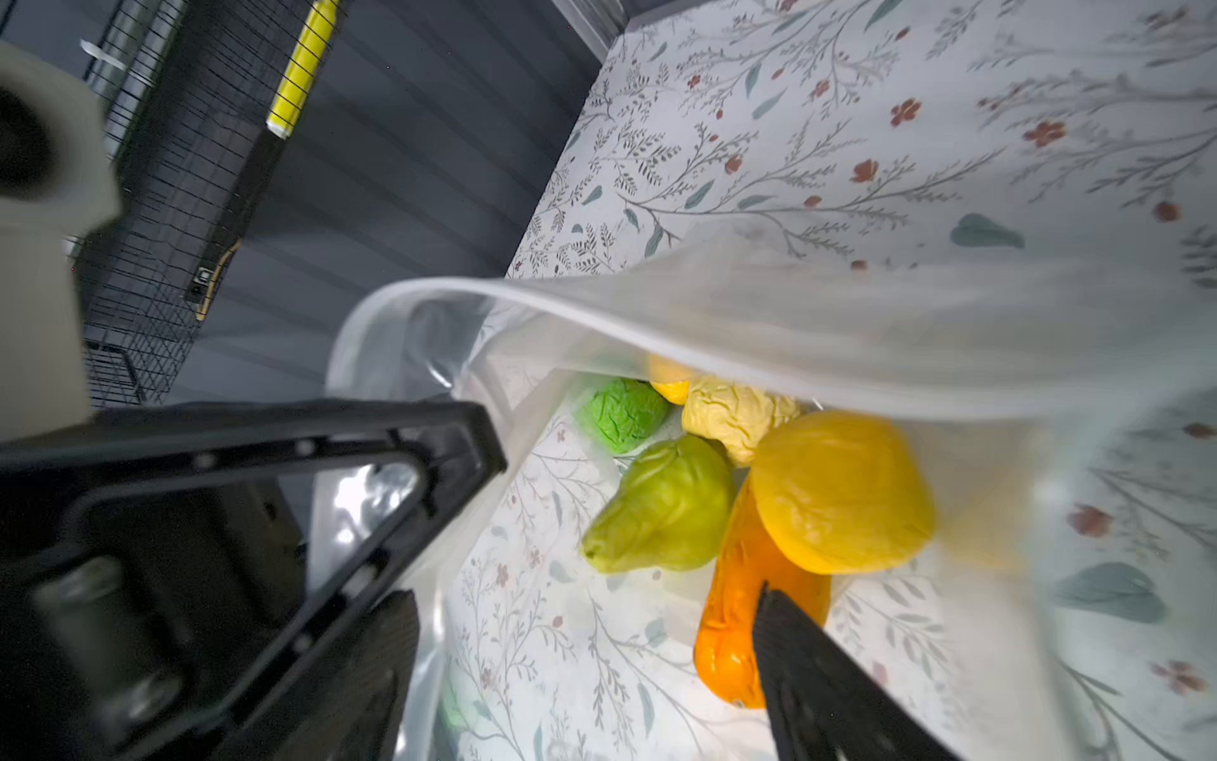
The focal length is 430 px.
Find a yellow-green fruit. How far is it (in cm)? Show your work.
Location: (661, 524)
Edges: (634, 569), (714, 447)
Span in pixels = sqrt((714 - 634)^2 + (569 - 447)^2) = 146 px
True span: about 7.3 cm
Distance from the camera = focal length * true span / span in pixels = 430 * 7.3 / 146 = 21.5 cm
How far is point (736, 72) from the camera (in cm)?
38.8
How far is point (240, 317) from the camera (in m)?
0.47
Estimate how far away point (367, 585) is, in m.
0.08
